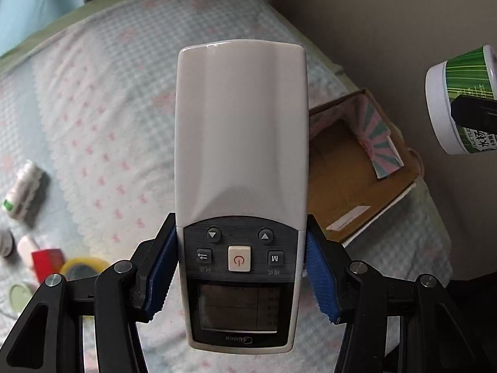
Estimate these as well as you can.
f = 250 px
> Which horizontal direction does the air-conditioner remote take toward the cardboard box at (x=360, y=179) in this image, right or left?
right
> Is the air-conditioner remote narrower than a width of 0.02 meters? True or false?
false
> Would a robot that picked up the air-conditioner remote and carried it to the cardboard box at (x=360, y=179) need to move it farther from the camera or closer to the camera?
farther
